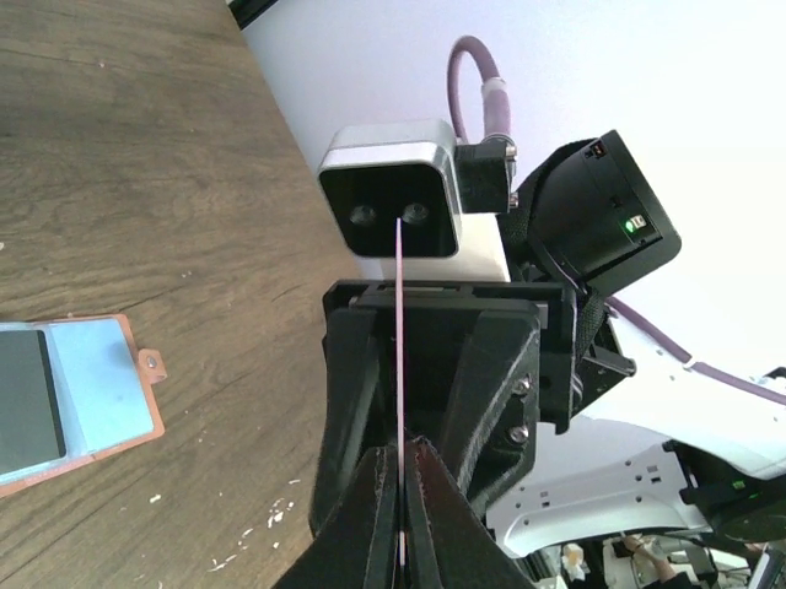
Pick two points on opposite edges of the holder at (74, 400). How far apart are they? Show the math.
True size: about 10.5 cm
Edge pixels: (72, 318), (82, 464)
Apparent size = sqrt((82 - 72)^2 + (464 - 318)^2) = 146 px
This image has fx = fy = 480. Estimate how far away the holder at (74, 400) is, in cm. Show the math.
Depth = focal length * true size / apparent size = 480 * 10.5 / 146 = 34.5 cm
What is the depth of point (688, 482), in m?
0.404
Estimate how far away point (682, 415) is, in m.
0.326
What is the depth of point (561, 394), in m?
0.186
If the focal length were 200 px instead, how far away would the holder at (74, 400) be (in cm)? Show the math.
Depth = focal length * true size / apparent size = 200 * 10.5 / 146 = 14.4 cm
